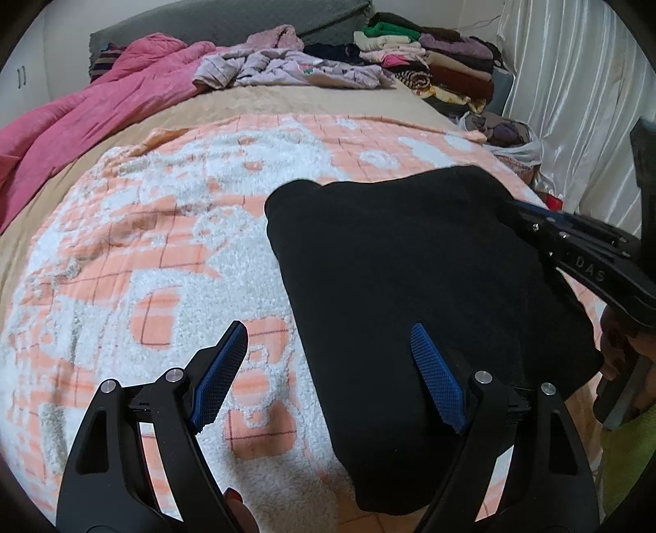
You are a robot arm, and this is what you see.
> Where along the depth axis is the black garment at x=410, y=263, counting from the camera, in cm? Leave out the unit.
15
> i need the depth for pixel x=337, y=322
[cm] Leave out the unit.
14
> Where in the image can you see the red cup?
not in this picture
> Given pixel x=301, y=176 and pixel x=244, y=388, return the one closer to the camera.
pixel x=244, y=388
> Point to a peach-and-white checked blanket, then give the depth in cm.
x=164, y=254, 21 cm
